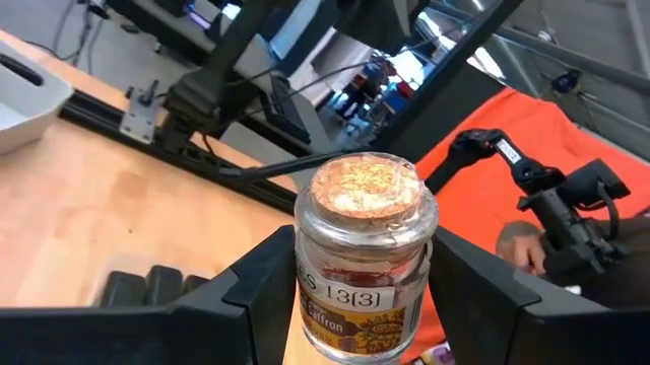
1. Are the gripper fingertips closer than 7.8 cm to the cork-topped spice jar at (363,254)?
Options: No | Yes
Yes
